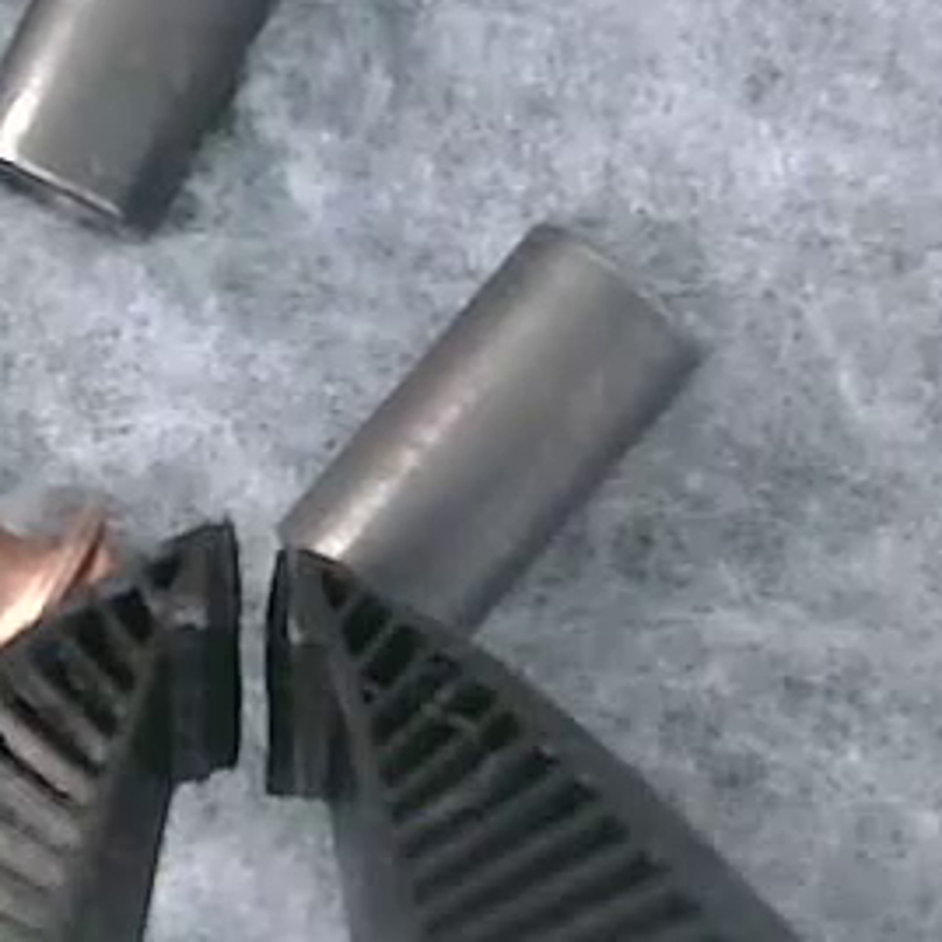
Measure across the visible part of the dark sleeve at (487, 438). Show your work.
Physical span ≈ 1.8 cm
Edge pixels: (411, 373), (573, 512)
Span in the image = sqrt((573 - 411)^2 + (512 - 373)^2) = 213 px
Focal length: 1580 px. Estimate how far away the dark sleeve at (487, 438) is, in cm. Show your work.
Depth = focal length * physical span / span in the image = 1580 * 1.8 / 213 = 13.4 cm
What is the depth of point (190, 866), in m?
0.14
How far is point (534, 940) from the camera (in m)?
0.09
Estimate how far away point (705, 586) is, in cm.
14.2
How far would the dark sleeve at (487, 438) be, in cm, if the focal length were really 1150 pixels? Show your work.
Depth = focal length * physical span / span in the image = 1150 * 1.8 / 213 = 9.7 cm
